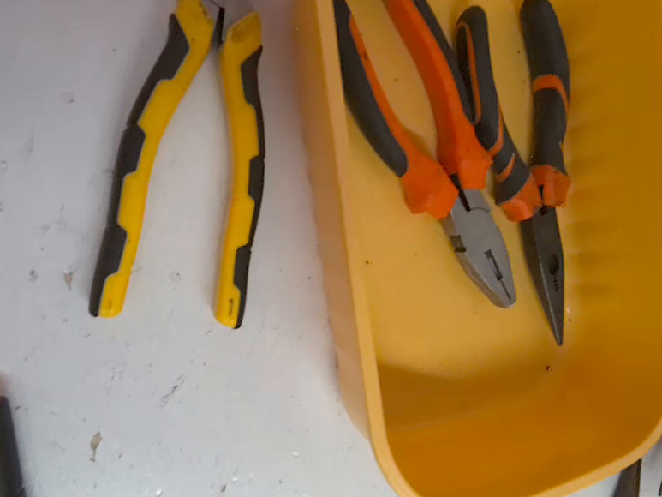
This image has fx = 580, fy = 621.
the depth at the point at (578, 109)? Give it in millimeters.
Somewhere near 293mm.
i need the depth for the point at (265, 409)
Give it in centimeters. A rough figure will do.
Close to 25cm.
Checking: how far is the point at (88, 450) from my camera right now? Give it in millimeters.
It's 229mm away.
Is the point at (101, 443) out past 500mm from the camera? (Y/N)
N
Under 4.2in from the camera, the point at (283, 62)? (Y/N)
N
